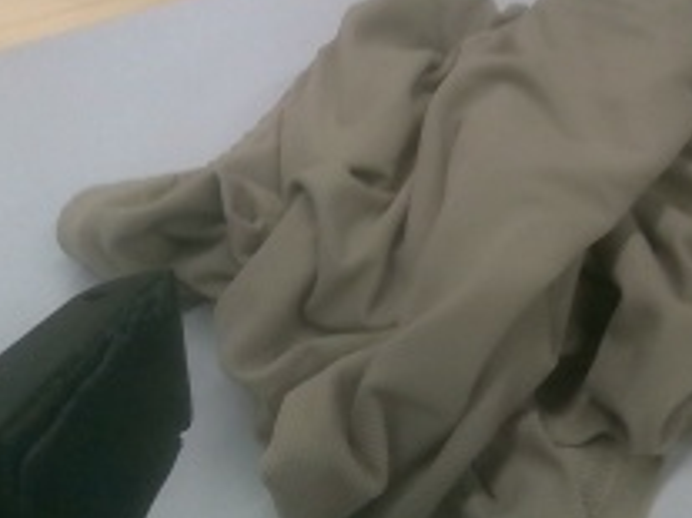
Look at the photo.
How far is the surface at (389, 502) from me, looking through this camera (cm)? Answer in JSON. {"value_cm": 14.6}
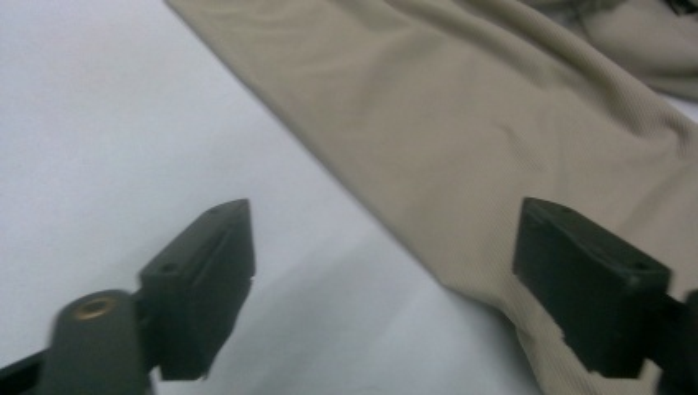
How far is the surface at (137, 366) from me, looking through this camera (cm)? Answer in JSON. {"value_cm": 4.8}
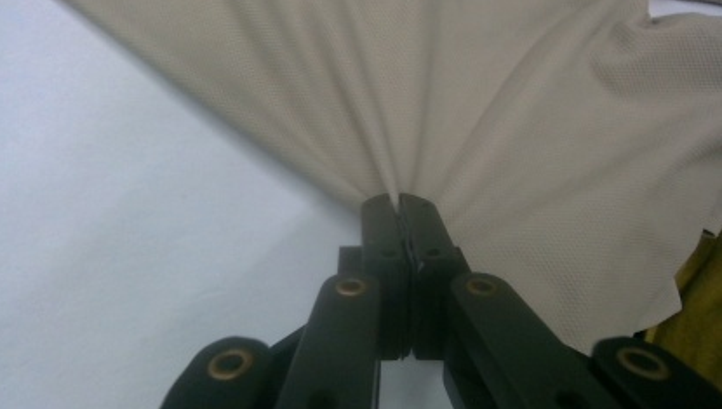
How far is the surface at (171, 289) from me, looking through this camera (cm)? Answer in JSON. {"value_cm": 11.6}
